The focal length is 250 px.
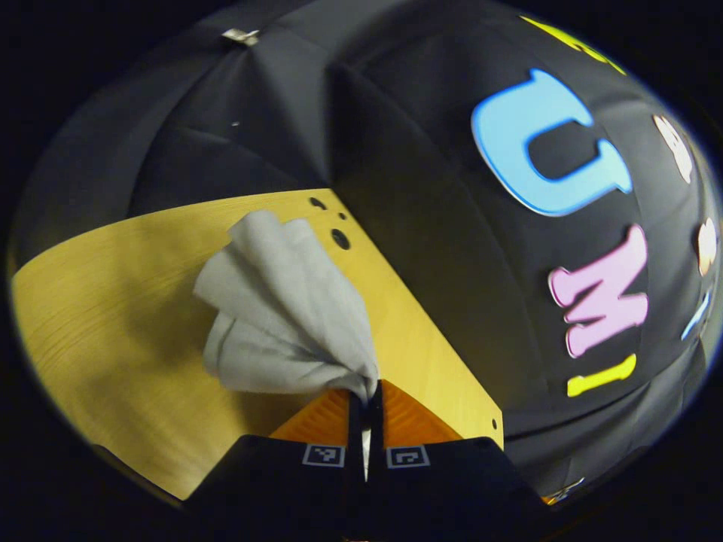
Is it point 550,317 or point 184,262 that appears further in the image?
point 550,317

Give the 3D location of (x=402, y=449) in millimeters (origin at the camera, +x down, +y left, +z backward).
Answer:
(68, -13, -59)

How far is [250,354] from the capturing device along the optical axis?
0.119 metres

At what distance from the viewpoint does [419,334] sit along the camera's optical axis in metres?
0.528

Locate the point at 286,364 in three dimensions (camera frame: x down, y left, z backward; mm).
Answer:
(57, 41, -117)

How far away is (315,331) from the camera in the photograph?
0.380ft

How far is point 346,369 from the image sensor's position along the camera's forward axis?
0.386ft

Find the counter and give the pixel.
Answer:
(99, 316)

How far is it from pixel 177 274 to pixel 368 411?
228 millimetres

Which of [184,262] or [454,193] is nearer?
[184,262]

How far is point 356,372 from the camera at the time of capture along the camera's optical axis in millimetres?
117

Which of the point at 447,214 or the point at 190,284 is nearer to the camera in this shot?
the point at 190,284

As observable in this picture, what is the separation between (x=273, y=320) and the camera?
122 mm

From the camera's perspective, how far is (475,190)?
390mm

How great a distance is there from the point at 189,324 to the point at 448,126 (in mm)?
503

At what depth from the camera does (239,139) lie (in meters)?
0.445

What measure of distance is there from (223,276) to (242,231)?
0.033 metres

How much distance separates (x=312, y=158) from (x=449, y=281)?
0.476 m
